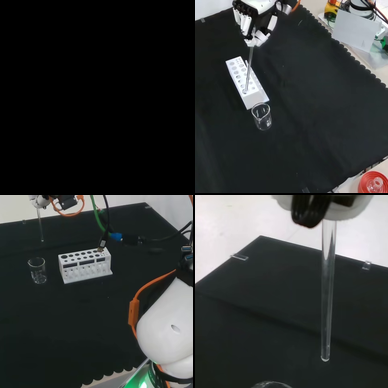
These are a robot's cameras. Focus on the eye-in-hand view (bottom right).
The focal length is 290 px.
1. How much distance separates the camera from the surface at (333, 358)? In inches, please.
The depth of the surface at (333, 358) is 20 inches.
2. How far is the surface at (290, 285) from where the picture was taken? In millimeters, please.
In camera coordinates, the surface at (290, 285) has a depth of 700 millimeters.
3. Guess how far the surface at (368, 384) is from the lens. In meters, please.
The camera sees the surface at (368, 384) at a depth of 0.48 meters.
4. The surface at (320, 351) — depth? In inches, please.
The camera is separated from the surface at (320, 351) by 21 inches.
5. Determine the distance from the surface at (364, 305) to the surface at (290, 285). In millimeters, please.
Going straight from the surface at (364, 305) to the surface at (290, 285) covers 181 millimeters.
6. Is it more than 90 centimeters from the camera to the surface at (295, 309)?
No.
